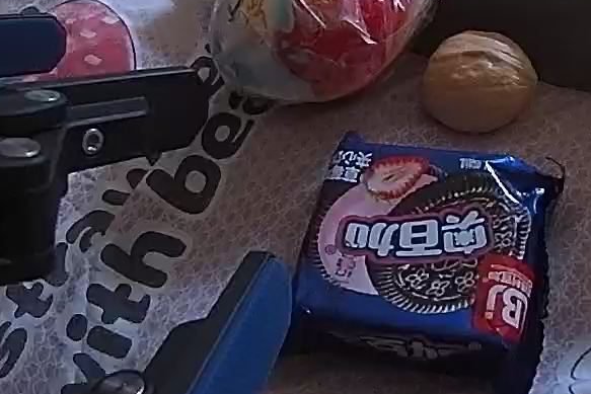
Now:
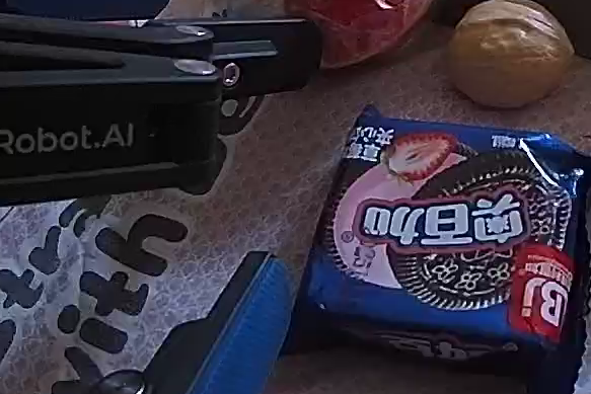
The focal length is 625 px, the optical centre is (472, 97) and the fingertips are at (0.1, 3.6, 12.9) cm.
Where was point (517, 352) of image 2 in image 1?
[481, 351]
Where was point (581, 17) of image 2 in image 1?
[546, 47]
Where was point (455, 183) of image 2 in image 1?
[427, 201]
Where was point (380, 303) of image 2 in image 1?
[359, 308]
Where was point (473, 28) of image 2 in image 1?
[445, 60]
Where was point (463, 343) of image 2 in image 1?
[433, 343]
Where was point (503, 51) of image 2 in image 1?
[471, 80]
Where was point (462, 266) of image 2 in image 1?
[433, 275]
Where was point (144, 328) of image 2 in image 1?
[147, 335]
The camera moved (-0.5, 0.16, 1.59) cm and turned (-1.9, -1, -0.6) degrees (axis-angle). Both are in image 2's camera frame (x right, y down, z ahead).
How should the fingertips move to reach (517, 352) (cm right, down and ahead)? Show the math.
In image 1: (481, 351)
Lens distortion: too large to triangulate
Depth by eye ≈ 11.2 cm
Right of the camera ≈ 0.9 cm
Down from the camera ≈ 4.9 cm
Offset = (right, down, depth) - fingertips = (0.9, 4.9, 11.2) - (0.1, 3.6, 12.9) = (0.8, 1.3, -1.7) cm
Would the fingertips close on that exact spot? yes
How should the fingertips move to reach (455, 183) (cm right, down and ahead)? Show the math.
In image 1: (427, 201)
Lens distortion: small
With the camera's turn undone = (427, 201) rotated by (1.9, 1, 0.6) degrees = (437, 179)
Shift in x = 437 - 455 = -18 px
Pixels from centre = 437 - 472 = -35 px
Depth = (focal length · move right - pixels from centre · move ahead) / shift = (625 · (-0.5) - (-35) · 1.59) / (-18) = (-312.5 - (-55.65)) / (-18) = -256.85 / (-18) = 14.3 cm
Right of the camera = (x - centre x) · depth / focal length = (455 - 472) · 14.3 / 625 = -0.4 cm
Down from the camera = (y - centre y) · depth / focal length = (183 - 97) · 14.3 / 625 = 2.0 cm
Offset = (right, down, depth) - fingertips = (-0.4, 2.0, 14.3) - (0.1, 3.6, 12.9) = (-0.5, -1.6, 1.4) cm
Would the fingertips close on that exact spot? no
